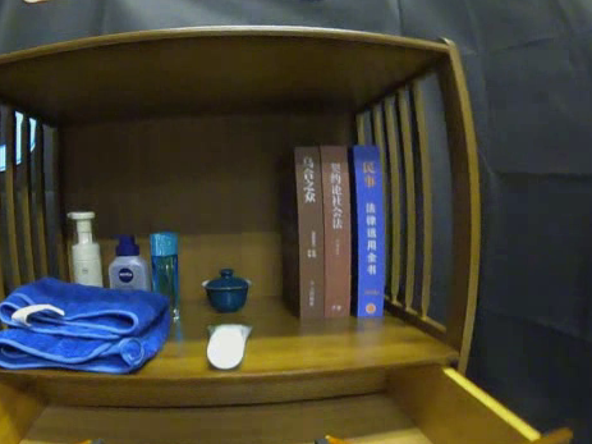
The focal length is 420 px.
Query: What's the spatial distance between the spot at pixel <111, 168> and the spot at pixel <363, 27>?
[A] 350 mm
[B] 588 mm
[C] 208 mm
[D] 987 mm
Result: D
Query: What's the spatial distance between the spot at pixel <471, 237> and the countertop @ <303, 355>?
[A] 433 mm
[B] 228 mm
Result: B
Query: What's the spatial distance between the blue towel @ <79, 326> and the spot at pixel <7, 32>?
[A] 1157 mm
[B] 696 mm
Result: A
Query: What's the spatial distance between the spot at pixel <50, 326> and the spot at pixel <196, 169>?
[A] 419 mm
[B] 2701 mm
[C] 1452 mm
[D] 780 mm
Result: A
Query: Who's farther from the camera here, the countertop @ <303, 355> or the spot at pixel <111, 168>?
[A] the spot at pixel <111, 168>
[B] the countertop @ <303, 355>
Result: A
